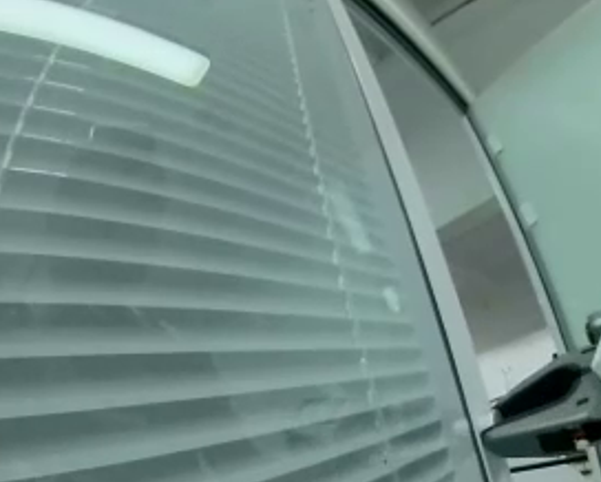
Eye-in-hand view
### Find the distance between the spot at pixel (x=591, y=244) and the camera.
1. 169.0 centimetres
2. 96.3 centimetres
2

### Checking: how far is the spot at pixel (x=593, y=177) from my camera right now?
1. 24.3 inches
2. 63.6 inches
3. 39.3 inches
3

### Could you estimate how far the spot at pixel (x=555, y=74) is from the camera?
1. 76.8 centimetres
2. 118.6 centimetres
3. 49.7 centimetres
2

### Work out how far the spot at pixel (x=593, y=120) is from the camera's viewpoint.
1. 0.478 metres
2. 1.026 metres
2

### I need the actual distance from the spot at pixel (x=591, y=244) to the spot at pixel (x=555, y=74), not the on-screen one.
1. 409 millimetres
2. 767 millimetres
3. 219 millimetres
2

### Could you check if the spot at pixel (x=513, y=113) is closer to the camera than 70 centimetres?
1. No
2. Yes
1

